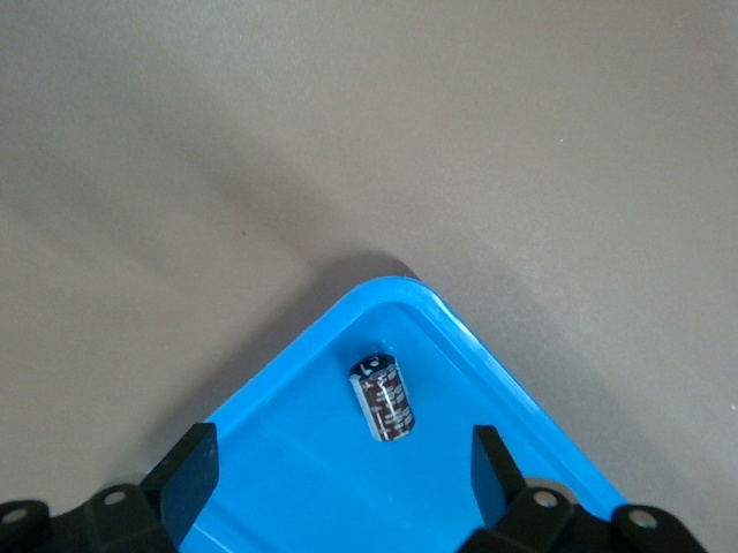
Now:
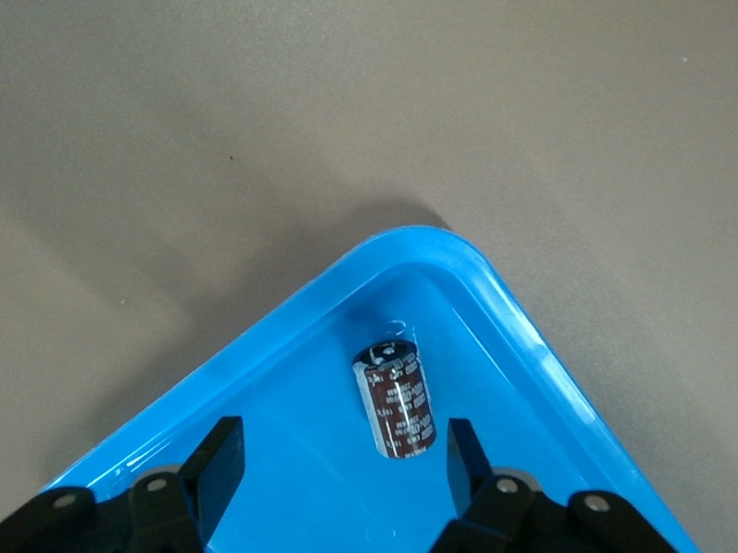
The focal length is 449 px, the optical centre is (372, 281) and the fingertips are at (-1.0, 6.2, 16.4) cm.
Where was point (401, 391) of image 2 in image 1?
[387, 392]
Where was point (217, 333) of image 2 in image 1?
[243, 364]
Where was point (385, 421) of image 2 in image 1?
[377, 415]
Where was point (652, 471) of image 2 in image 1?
[575, 429]
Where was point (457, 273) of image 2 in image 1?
[418, 306]
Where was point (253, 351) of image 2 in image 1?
[276, 377]
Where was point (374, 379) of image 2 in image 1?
[366, 386]
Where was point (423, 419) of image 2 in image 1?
[404, 411]
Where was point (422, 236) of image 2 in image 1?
[392, 283]
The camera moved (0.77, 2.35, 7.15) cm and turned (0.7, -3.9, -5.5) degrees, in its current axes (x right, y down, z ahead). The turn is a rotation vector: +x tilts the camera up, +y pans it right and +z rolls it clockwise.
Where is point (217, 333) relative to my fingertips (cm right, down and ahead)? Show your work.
Same point in image 1: (243, 364)
Lens distortion: small
With the camera's turn undone = (243, 364) rotated by (-0.7, 3.9, 5.5) degrees = (268, 357)
Shift in x = 268 - 217 = 51 px
Pixels from centre = 268 - 372 = -104 px
Depth = (focal length * move right - pixels from centre * move ahead) / shift = (449 * 0.77 - (-104) * 7.15) / 51 = (345.73 - (-743.6)) / 51 = 1089.33 / 51 = 21.4 cm
Right of the camera = (x - centre x) * depth / focal length = (217 - 372) * 21.4 / 449 = -7.4 cm
Down from the camera = (y - centre y) * depth / focal length = (333 - 281) * 21.4 / 449 = 2.5 cm
Offset = (right, down, depth) - fingertips = (-7.4, 2.5, 21.4) - (-1.0, 6.2, 16.4) = (-6.4, -3.7, 5.0) cm
If I closed now, would that point be between the fingertips? no
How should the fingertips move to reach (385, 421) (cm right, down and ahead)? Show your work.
Same point in image 1: (377, 415)
Lens distortion: small
With the camera's turn undone = (377, 415) rotated by (-0.7, 3.9, 5.5) degrees = (394, 423)
Shift in x = 394 - 385 = 9 px, too small to triangulate
Depth ~ 19.5 cm
Right of the camera = (x - centre x) * depth / focal length = (385 - 372) * 19.5 / 449 = 0.6 cm
Down from the camera = (y - centre y) * depth / focal length = (421 - 281) * 19.5 / 449 = 6.1 cm
Offset = (right, down, depth) - fingertips = (0.6, 6.1, 19.5) - (-1.0, 6.2, 16.4) = (1.6, -0.1, 3.1) cm
If I closed now, would that point be between the fingertips? no
